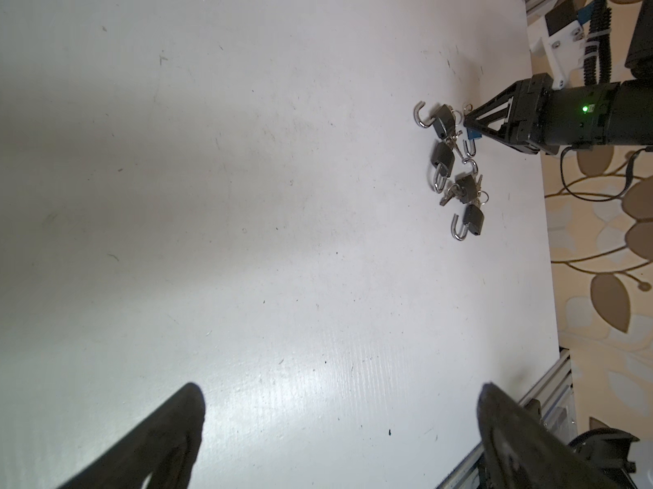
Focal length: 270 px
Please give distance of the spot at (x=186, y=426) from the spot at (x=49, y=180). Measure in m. 0.144 meters
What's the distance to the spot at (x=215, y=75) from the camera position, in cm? 19.8 centimeters
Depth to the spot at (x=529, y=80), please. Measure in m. 0.292 meters
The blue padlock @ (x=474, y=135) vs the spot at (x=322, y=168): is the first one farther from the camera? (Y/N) Y
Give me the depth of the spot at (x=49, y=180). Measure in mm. 150 millimeters
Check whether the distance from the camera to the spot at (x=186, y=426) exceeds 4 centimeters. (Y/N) Y
